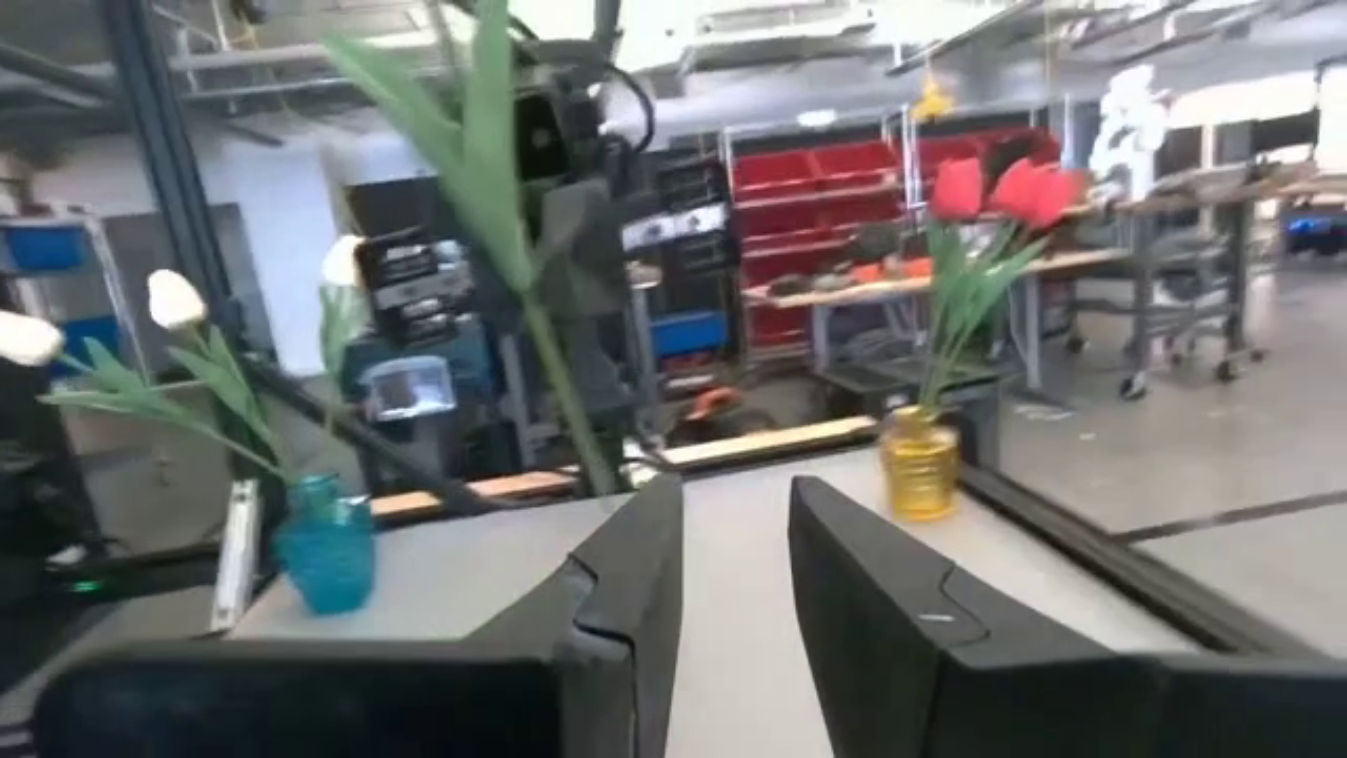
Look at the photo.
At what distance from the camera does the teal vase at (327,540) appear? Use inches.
roughly 23.6 in
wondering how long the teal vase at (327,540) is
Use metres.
roughly 0.129 m
